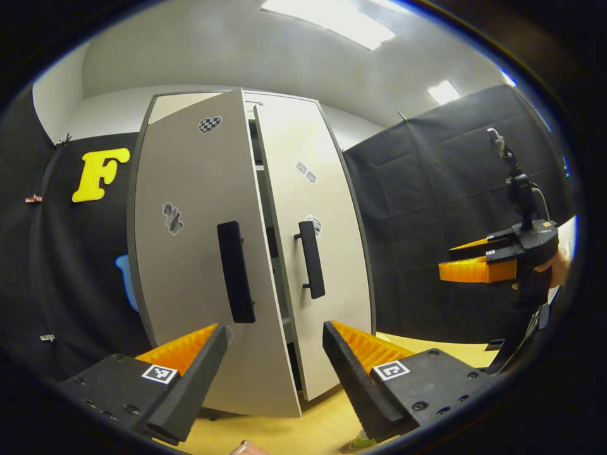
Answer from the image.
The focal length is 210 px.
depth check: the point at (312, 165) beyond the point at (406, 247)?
No
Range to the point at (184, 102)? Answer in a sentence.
The distance from the camera to the point at (184, 102) is 379 mm.
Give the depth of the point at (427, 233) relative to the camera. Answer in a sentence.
Along the camera's viewing axis, the point at (427, 233) is 1012 mm out.
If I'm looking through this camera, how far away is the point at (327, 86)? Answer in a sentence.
The camera's distance to the point at (327, 86) comes out to 1778 mm.
